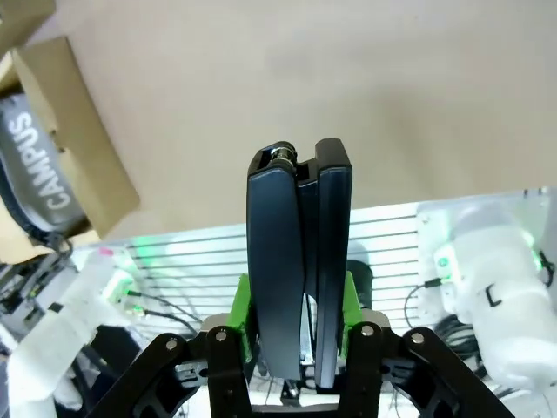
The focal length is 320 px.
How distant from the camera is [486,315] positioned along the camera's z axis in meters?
0.322

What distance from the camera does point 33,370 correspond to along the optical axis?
0.404 meters

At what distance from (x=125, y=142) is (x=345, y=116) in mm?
251

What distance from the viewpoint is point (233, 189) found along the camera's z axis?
34.4cm

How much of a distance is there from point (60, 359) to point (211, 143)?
0.522 metres

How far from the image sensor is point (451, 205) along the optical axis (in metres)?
0.433

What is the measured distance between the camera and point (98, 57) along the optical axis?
28.7cm

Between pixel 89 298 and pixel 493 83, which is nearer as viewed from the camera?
pixel 493 83

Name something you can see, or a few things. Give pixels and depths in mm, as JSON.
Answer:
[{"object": "stapler", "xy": [298, 261], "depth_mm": 106}]

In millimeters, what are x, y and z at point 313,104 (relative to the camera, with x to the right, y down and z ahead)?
(32, -102, 276)

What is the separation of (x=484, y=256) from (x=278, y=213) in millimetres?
400

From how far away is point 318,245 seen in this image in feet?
0.339

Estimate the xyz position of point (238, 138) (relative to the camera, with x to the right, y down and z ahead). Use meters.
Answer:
(-0.041, -0.077, 0.310)

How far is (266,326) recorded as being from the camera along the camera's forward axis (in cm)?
12.0

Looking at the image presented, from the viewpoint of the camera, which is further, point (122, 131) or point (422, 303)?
point (422, 303)

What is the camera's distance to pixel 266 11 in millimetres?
237

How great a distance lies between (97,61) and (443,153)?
0.382 meters
